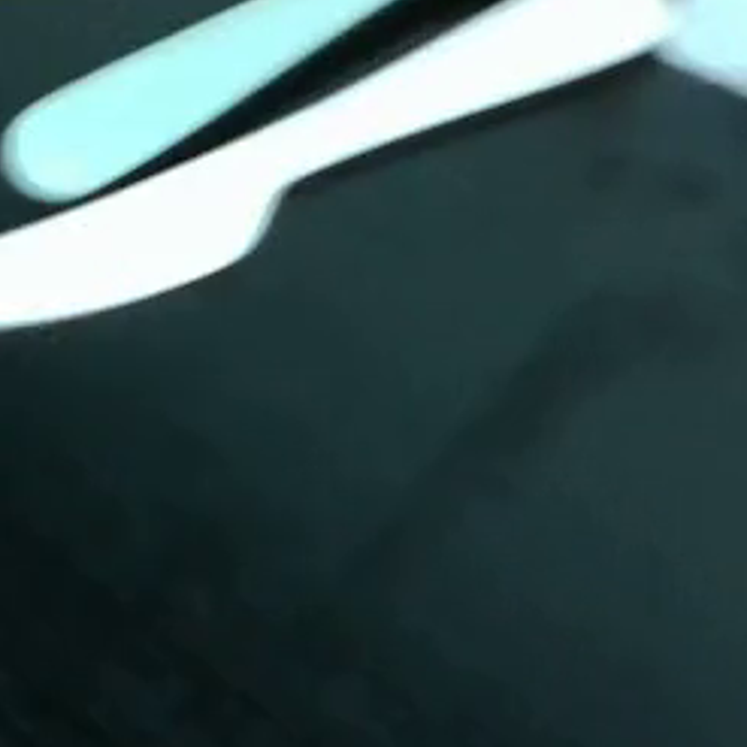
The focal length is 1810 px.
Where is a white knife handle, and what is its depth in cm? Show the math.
Location: (603, 10)
Opposite edges: (450, 31), (479, 111)
Apparent size = √((479 - 450)² + (111 - 31)²) = 85 px
Actual size ≈ 1.8 cm
Depth = focal length × actual size / apparent size = 1810 × 1.8 / 85 = 38.3 cm
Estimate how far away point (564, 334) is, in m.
0.36
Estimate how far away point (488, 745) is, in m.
0.33
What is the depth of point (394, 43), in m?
0.38
